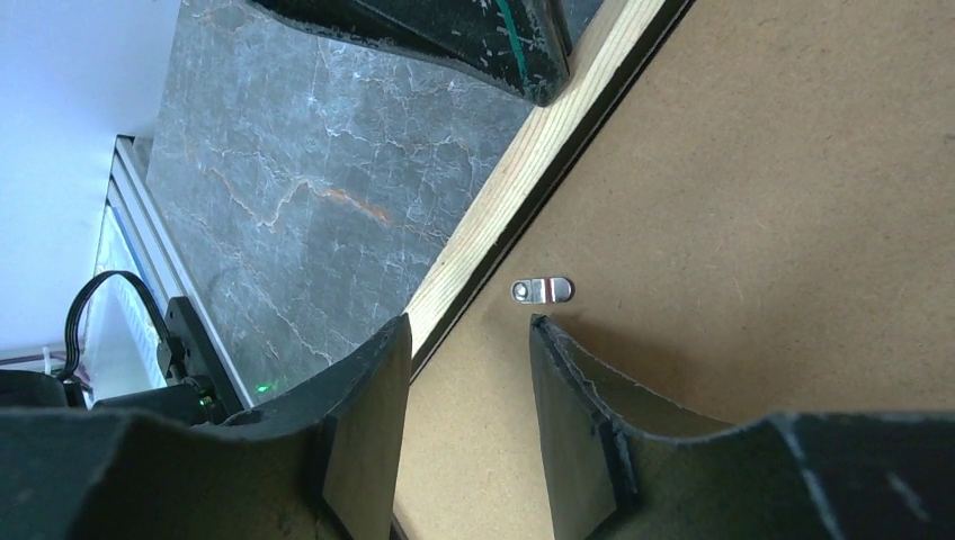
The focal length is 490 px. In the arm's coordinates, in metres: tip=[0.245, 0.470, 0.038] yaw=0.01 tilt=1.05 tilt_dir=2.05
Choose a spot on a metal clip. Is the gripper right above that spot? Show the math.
Metal clip: at (538, 289)
Spot straight below the gripper: (504, 321)
Gap right in the image ≈ 0.014 m
Gap up in the image ≈ 0.011 m
Image right, in the arm's axes = (cos(yaw), sin(yaw)) = (cos(0.01), sin(0.01)) = (1.000, 0.010)
Image up, in the arm's axes = (-sin(yaw), cos(yaw)) = (-0.010, 1.000)
Move = gap right × image right + gap up × image up = 0.014 × (1.000, 0.010) + 0.011 × (-0.010, 1.000) = (0.014, 0.011) m
Target = tip + move = (0.245, 0.470) + (0.014, 0.011) = (0.259, 0.481) m
Length of the move = √(0.014² + 0.011²) = 0.018 m
Lined up (within 0.02 m)? 0.018 < 0.02, so yes
